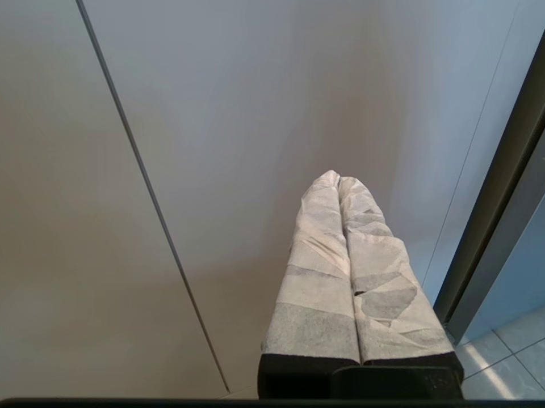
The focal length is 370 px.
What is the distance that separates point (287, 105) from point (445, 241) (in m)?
0.493

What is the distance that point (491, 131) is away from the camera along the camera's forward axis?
0.548 meters

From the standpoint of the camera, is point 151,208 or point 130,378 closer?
point 151,208

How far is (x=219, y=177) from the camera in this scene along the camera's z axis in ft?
1.388

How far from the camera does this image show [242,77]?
0.358 metres

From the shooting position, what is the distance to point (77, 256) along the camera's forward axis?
420mm

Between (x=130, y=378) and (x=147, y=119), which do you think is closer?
(x=147, y=119)

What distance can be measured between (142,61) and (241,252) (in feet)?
0.912

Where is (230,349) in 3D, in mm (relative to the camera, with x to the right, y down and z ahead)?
(-75, 265, 674)

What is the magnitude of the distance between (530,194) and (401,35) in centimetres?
38.4

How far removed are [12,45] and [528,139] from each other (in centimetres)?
65.2

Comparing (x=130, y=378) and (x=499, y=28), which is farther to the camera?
(x=130, y=378)

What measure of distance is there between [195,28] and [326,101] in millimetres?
158

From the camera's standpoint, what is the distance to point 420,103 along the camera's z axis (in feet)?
1.503

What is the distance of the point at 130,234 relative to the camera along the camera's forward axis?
1.403ft

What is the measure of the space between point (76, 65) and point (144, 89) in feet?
0.171

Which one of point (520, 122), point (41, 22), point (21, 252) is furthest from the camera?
point (520, 122)

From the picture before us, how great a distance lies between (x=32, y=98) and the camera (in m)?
0.308

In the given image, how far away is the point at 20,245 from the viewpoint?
0.387 meters

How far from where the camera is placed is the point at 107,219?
15.92 inches

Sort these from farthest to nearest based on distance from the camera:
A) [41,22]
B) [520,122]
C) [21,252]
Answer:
[520,122] → [21,252] → [41,22]

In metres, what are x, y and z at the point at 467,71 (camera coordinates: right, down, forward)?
(0.249, -0.170, 0.452)

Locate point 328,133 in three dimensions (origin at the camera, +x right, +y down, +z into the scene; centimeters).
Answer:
(6.8, -8.4, 43.7)
